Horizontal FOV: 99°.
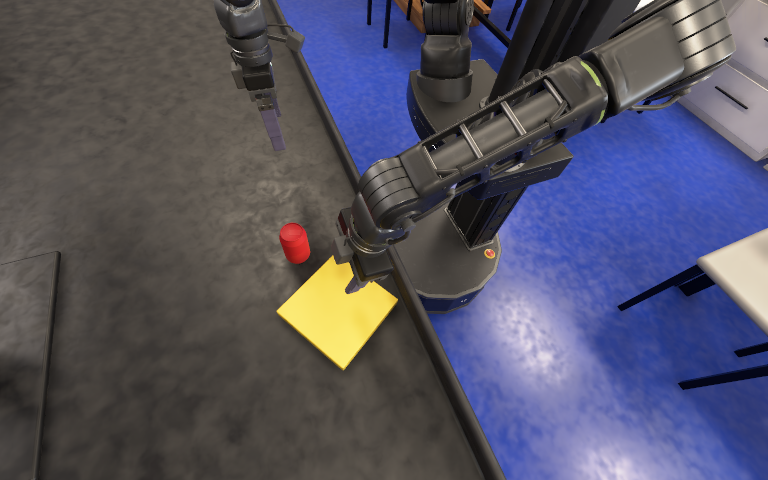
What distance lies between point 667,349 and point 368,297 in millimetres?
1634

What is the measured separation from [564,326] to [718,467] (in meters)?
0.72

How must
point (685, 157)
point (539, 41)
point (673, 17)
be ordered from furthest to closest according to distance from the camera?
point (685, 157) > point (539, 41) > point (673, 17)

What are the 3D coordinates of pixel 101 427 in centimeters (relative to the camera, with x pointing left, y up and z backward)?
(48.1, -31.9, -56.1)

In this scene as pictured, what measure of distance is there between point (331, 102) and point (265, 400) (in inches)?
82.74

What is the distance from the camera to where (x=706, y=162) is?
226.4cm

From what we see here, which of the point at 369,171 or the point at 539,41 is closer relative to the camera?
the point at 369,171

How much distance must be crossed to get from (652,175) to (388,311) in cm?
234.8

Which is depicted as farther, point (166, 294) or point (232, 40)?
point (166, 294)

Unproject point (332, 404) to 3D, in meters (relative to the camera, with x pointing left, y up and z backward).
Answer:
(0.095, -0.303, -0.607)

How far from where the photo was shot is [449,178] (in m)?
0.34

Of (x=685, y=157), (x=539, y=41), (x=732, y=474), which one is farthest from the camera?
(x=685, y=157)

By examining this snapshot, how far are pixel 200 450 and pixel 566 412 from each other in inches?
54.10

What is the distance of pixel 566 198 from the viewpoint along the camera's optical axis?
6.511 feet

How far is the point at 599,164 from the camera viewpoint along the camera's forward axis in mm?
2168

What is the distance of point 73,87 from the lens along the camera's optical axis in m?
1.01

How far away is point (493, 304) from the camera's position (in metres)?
1.58

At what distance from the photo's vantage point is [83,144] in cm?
89.0

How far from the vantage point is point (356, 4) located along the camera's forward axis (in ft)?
10.06

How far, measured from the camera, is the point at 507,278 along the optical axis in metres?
1.66

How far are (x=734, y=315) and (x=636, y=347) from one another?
24.26 inches

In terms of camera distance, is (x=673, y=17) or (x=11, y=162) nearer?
(x=673, y=17)

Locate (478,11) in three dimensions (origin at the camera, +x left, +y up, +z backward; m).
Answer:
(-0.777, 1.878, -2.708)
